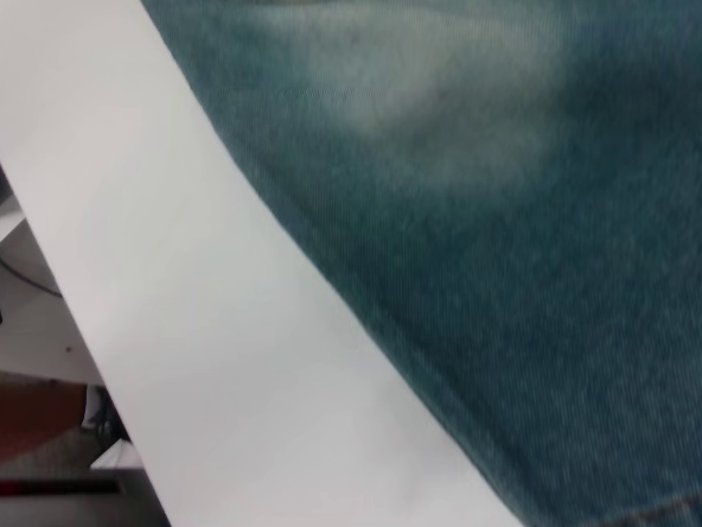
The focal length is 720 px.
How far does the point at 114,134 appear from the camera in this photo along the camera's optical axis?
0.31 m

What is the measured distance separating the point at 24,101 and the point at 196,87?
0.10 meters

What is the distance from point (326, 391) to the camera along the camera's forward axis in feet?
0.79

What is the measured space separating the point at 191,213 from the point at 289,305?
61mm

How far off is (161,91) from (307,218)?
10.4 cm

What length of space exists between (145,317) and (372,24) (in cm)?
14.0

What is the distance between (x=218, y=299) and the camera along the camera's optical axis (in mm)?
267

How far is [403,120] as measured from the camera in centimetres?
24.4

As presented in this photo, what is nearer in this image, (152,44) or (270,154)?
(270,154)

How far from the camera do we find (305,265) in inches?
10.04

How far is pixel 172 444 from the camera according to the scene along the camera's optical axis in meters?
0.26

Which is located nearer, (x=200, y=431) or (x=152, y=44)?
(x=200, y=431)

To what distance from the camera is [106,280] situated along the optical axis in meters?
0.29

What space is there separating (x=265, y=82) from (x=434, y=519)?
0.17 metres

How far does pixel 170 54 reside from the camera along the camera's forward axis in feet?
1.02

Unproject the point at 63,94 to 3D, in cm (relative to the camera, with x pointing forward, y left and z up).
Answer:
(33.2, 13.1, 7.7)

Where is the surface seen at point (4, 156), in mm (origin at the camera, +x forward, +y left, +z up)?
(338, 161, 50)

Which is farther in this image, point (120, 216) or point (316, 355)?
point (120, 216)

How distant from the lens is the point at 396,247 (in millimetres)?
232

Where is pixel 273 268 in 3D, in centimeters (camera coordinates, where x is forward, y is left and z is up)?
(26.0, 2.8, -0.2)

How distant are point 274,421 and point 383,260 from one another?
6.7cm
